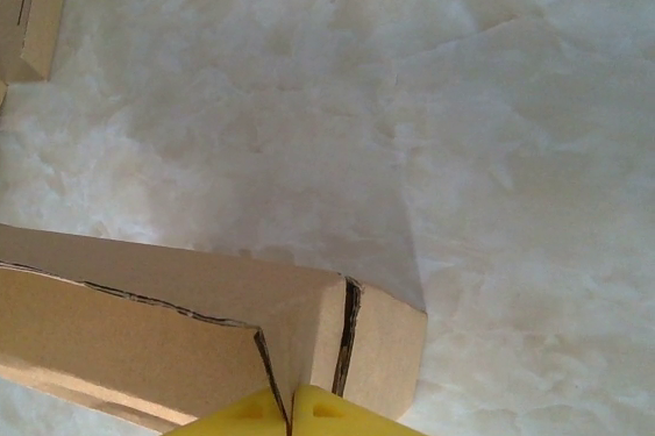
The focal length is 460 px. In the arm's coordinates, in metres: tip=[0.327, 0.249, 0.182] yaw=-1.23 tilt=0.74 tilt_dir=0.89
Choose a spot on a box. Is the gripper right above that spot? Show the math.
Box: pixel (120, 316)
Where the gripper would land: (404, 357)
Gap right in the image: about -0.066 m
Gap up in the image: about 0.019 m
Image right, in the arm's axes = (cos(yaw), sin(yaw)) = (cos(-1.23), sin(-1.23)) = (0.334, -0.942)
Image up, in the arm's axes = (-sin(yaw), cos(yaw)) = (0.942, 0.334)
Move = gap right * image right + gap up * image up = -0.066 * (0.334, -0.942) + 0.019 * (0.942, 0.334) = (-0.004, 0.069) m
New position = tip + move = (0.327, 0.249) + (-0.004, 0.069) = (0.323, 0.318) m
Length of the move = sqrt((-0.004)^2 + 0.069^2) = 0.069 m
Lined up (within 0.02 m)? 0.069 >= 0.02, so no
